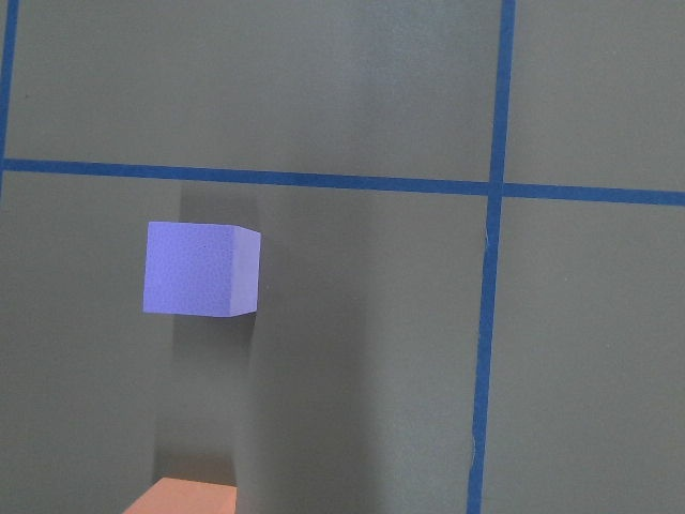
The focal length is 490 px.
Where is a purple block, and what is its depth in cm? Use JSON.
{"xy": [200, 267], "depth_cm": 32.4}
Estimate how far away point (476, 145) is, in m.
0.37
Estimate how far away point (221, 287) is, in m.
0.32
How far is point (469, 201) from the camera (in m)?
0.37
